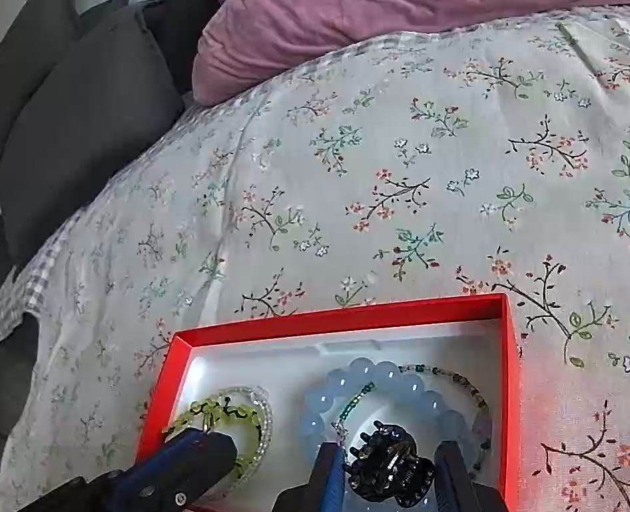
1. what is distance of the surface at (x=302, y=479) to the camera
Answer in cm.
15.0 cm
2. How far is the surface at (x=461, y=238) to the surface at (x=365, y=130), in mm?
133 mm
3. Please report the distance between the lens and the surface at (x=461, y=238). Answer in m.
0.226 m
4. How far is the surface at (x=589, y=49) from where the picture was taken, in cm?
25.6 cm
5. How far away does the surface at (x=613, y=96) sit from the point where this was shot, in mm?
220 mm
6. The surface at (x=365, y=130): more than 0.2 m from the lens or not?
Yes
